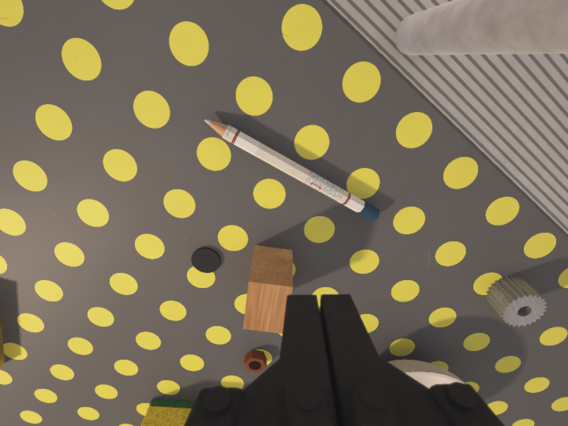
Q1. Please tell me the depth of the pencil @ (x=294, y=170) as seen from the camera. No need to be exact. Reply in plain English.
A1. It's 183 mm away.

Q2. The nut @ (x=252, y=360) or the block @ (x=268, y=289), farther from camera? Reply in plain English.
A2. The nut is farther.

Q3. The surface at (x=319, y=283) and the surface at (x=143, y=401): which one is nearer to the camera? Reply in plain English.
A3. I'd say the surface at (x=319, y=283).

Q4. Which is closest to the camera between the surface at (x=91, y=419) and the gear @ (x=516, y=301)? Reply in plain English.
A4. That's the gear @ (x=516, y=301).

